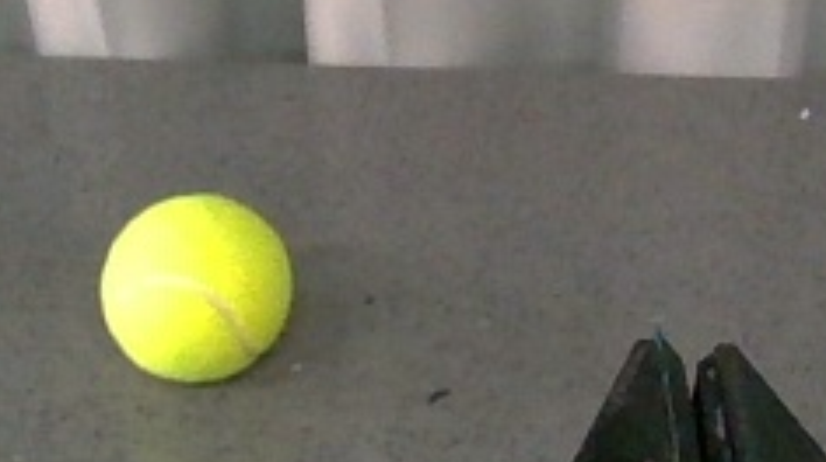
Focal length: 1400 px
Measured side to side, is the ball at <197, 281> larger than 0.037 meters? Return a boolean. true
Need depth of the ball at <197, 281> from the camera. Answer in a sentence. The camera sees the ball at <197, 281> at a depth of 0.49 meters.
